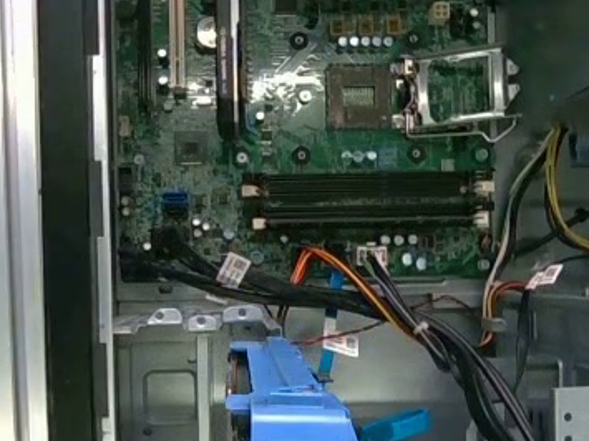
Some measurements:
Operator: checking depth order, pixel 116,327 or pixel 168,269 nearer the camera?
Robot: pixel 116,327
Operator: distance from pixel 102,60 to pixel 37,433? Measure in cm. No need to be exact.
Robot: 27cm
Operator: How far does the camera sit from pixel 586,123? Measure in cm. No need to be exact.
Robot: 43cm
Operator: camera distance: pixel 400,405 less than pixel 102,60? Write 1 for yes and 0 for no.
Robot: 0
Operator: Find the depth of pixel 241,183. Measure in cm. No need to be exact.
Robot: 43cm
Operator: At what distance from the camera does pixel 37,433 appear? Measure in cm. No need to be exact.
Robot: 42cm
Operator: Q: distance between pixel 400,405 and pixel 586,123? Measure in cm. No need to be exact.
Robot: 22cm
